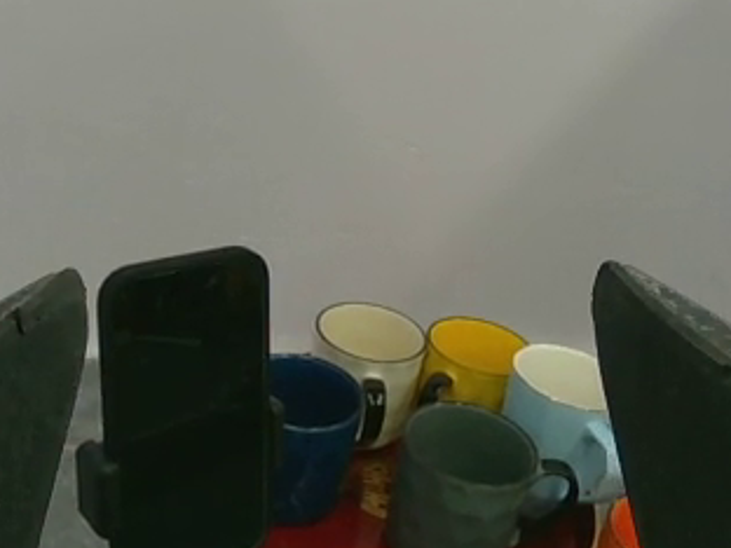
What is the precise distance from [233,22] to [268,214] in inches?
6.81

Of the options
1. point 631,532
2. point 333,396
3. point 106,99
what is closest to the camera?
point 631,532

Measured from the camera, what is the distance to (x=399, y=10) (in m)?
0.75

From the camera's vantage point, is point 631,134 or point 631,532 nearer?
point 631,532

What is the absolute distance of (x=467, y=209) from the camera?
2.830 feet

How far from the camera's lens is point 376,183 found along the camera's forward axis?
82.2 centimetres

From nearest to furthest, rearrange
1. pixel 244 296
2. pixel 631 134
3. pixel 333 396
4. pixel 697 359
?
1. pixel 697 359
2. pixel 244 296
3. pixel 333 396
4. pixel 631 134

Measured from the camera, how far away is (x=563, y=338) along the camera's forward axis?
968 mm

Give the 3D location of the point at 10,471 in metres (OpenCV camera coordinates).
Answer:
(-0.045, 0.025, 0.118)

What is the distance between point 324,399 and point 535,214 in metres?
0.33

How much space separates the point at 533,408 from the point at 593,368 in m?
0.07

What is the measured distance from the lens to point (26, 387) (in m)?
0.12

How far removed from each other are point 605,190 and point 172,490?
612mm

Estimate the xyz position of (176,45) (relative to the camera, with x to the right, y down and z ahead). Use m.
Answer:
(-0.150, -0.182, 0.714)

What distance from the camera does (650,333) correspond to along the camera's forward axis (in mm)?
123

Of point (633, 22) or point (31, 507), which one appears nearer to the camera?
point (31, 507)

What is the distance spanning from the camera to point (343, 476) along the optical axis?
656 millimetres

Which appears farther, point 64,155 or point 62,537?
point 64,155

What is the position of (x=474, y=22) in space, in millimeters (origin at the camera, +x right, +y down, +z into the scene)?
(94, -218, 778)

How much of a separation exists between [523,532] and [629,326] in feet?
1.81

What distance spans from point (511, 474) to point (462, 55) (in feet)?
1.18

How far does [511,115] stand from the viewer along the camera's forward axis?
2.725 feet

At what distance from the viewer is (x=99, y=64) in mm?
703
